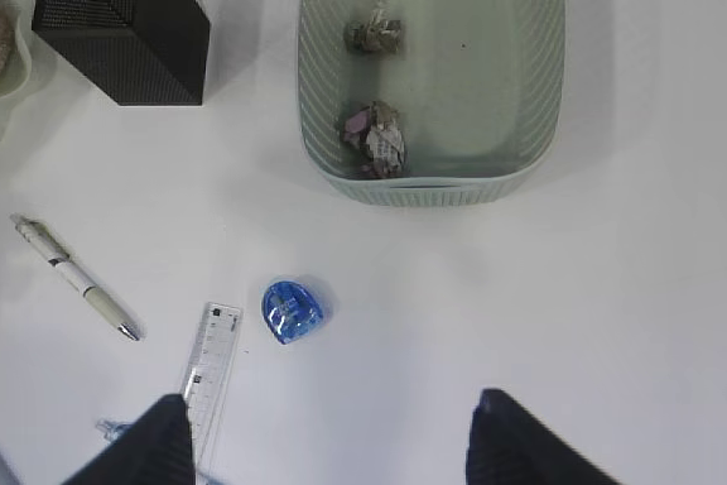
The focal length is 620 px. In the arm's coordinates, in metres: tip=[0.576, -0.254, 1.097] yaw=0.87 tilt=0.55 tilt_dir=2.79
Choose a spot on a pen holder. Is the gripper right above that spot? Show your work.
Pen holder: pixel (140, 49)
Spot straight below the gripper: (410, 355)
Gap right in the image ≈ -0.169 m
Gap up in the image ≈ 0.200 m
Image right, in the arm's axes = (cos(yaw), sin(yaw)) = (cos(0.87), sin(0.87)) = (0.645, 0.764)
Image up, in the arm's axes = (-sin(yaw), cos(yaw)) = (-0.764, 0.645)
Move = gap right · image right + gap up · image up = -0.169 · (0.645, 0.764) + 0.200 · (-0.764, 0.645) = (-0.262, 0.000) m
Goal = tip + move = (0.576, -0.254) + (-0.262, 0.000) = (0.314, -0.254) m
Distance to move = √((-0.262)² + 0.000²) = 0.262 m
Lined up (within 0.02 m)? 0.262 ≥ 0.02, so no
